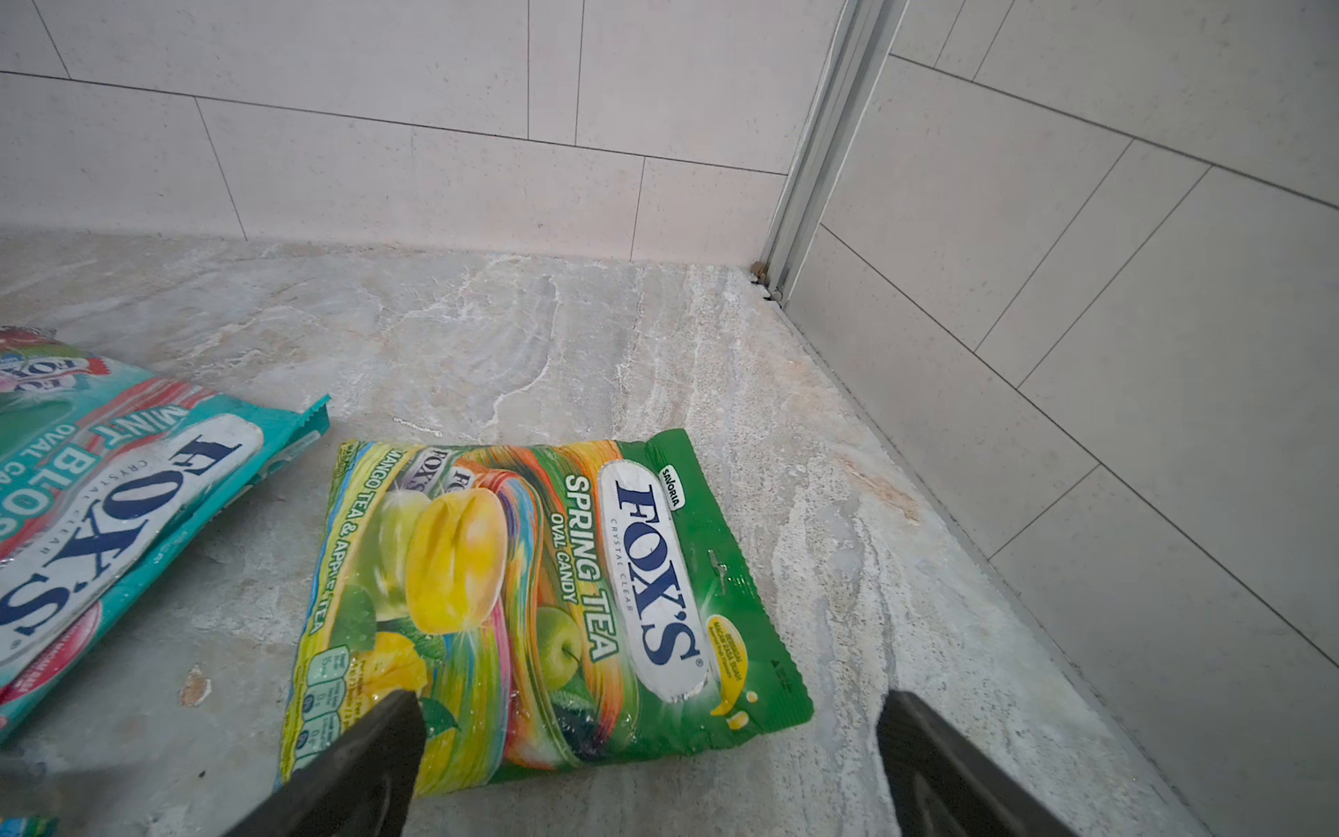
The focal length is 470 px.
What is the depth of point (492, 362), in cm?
29.0
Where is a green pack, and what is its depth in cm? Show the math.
Pixel: (536, 601)
Edge pixels: (305, 622), (762, 605)
Apparent size = √((762 − 305)² + (622 − 605)²) = 457 px
Real size ≈ 16.1 cm
Depth = focal length × real size / apparent size = 470 × 16.1 / 457 = 16.6 cm
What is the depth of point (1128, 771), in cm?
19.2
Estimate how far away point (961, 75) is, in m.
0.317
